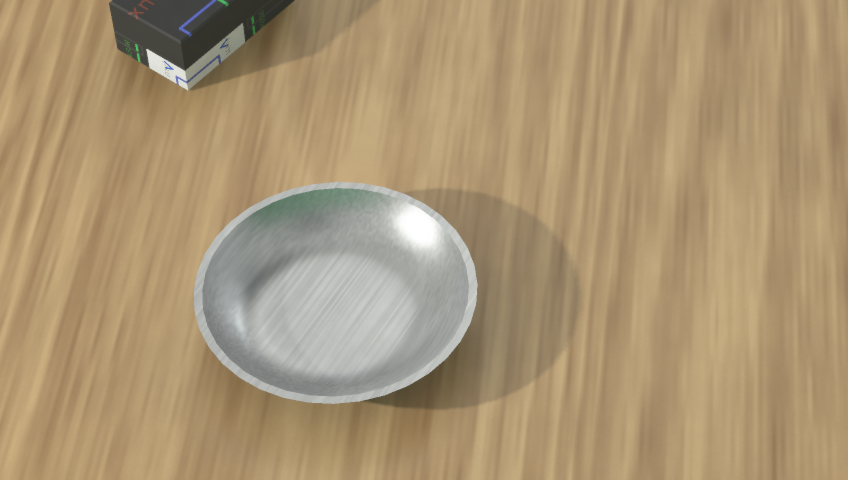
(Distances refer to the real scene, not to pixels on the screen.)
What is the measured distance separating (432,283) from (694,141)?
0.127 metres

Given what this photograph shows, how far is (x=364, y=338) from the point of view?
2.266ft

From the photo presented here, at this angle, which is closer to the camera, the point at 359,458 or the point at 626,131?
the point at 359,458

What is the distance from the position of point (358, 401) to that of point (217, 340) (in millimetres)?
56

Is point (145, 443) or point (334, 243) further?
point (334, 243)

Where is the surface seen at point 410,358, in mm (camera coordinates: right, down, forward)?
(-5, 41, 682)

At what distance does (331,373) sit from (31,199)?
14.6cm

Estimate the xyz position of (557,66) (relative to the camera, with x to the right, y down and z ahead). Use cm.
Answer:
(5.4, -7.0, 78.3)

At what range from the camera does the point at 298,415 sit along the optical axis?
675mm

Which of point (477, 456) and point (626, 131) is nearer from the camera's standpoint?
point (477, 456)

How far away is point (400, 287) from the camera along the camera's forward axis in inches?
27.77

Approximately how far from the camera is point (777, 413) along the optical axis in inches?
26.46

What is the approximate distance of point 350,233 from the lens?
28.31 inches

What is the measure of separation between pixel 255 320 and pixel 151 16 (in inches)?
5.66

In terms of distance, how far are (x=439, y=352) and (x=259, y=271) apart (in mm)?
80

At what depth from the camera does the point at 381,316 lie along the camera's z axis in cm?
69.7

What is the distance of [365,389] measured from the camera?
669 mm

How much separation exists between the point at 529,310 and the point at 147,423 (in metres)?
0.142

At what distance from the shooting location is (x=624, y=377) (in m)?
0.683

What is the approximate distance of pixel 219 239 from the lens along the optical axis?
70.3 cm

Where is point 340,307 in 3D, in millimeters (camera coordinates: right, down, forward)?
(-30, 24, 700)
